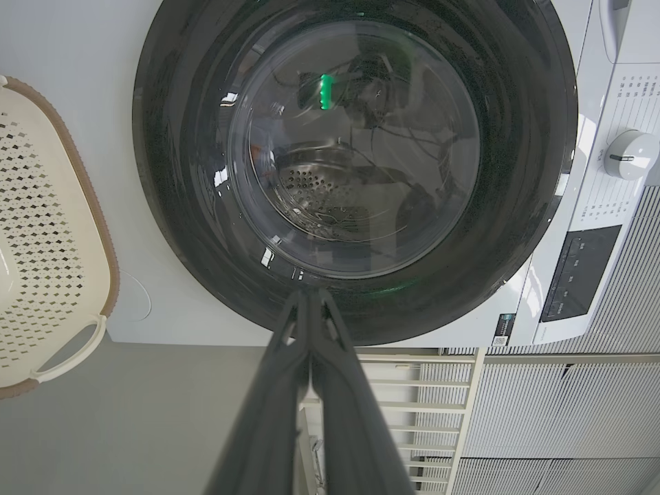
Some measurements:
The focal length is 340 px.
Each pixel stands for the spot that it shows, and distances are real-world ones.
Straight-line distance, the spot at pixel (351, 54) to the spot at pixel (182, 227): 27.0 centimeters.
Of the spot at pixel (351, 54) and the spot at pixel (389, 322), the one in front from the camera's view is the spot at pixel (351, 54).
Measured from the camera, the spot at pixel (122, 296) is 50.6 centimeters away.
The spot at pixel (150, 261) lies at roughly 46.8 centimeters from the camera.
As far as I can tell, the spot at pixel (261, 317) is 43.5 centimeters from the camera.
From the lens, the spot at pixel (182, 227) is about 38.6 centimeters away.
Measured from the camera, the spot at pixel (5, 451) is 38.6 centimeters away.
